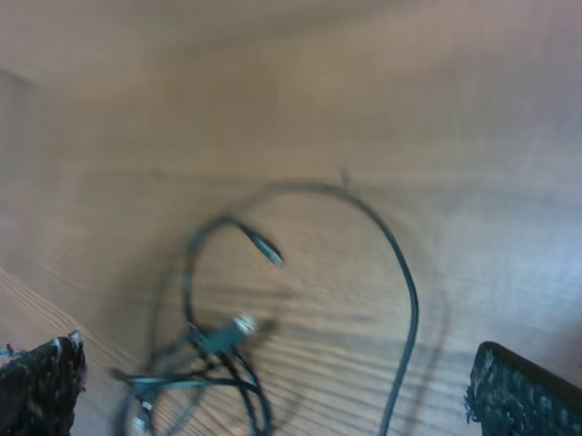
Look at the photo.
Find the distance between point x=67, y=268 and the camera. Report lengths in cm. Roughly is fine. 56 cm
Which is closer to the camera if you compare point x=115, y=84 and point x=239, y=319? point x=239, y=319
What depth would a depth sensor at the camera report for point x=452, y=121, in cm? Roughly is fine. 27 cm
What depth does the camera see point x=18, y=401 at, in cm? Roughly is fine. 7 cm
